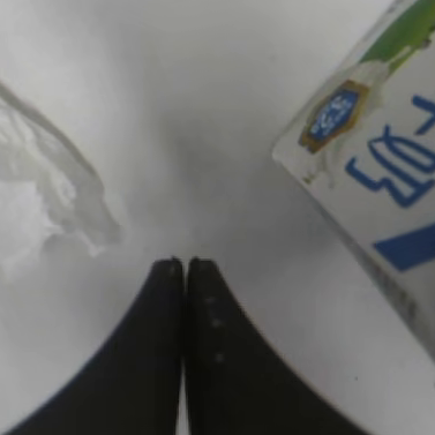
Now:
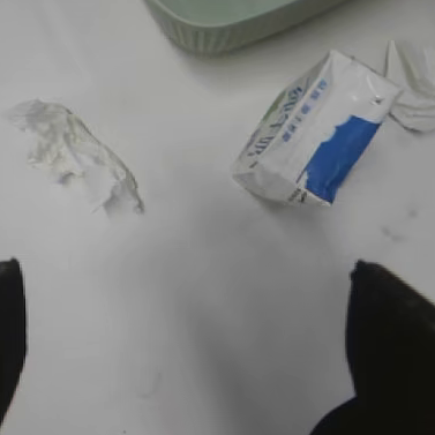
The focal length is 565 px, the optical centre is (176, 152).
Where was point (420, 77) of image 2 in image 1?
out of view
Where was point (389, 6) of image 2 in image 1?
out of view
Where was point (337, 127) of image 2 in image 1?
out of view
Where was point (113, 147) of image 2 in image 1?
[47, 104]
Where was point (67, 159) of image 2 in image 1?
out of view
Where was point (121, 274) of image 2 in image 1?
[76, 352]
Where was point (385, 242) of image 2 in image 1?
out of view
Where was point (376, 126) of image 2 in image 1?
out of view
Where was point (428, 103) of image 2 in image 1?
out of view
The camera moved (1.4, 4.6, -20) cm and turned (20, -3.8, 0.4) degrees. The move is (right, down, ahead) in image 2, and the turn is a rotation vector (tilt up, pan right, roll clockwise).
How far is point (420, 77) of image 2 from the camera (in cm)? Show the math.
In image 1: out of view, so can't triangulate
Depth ≈ 34.9 cm
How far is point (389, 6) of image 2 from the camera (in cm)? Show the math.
In image 1: out of view, so can't triangulate
Depth ≈ 37.0 cm
